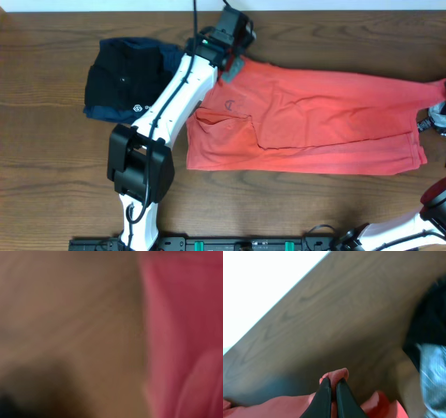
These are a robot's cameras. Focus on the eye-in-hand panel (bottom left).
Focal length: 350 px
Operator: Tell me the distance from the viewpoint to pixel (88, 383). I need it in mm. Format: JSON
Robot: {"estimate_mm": 290}
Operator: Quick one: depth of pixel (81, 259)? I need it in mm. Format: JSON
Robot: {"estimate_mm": 301}
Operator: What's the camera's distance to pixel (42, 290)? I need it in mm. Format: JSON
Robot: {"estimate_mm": 319}
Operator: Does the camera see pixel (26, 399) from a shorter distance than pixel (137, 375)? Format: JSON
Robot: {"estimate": false}
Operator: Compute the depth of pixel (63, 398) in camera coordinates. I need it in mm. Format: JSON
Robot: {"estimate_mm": 302}
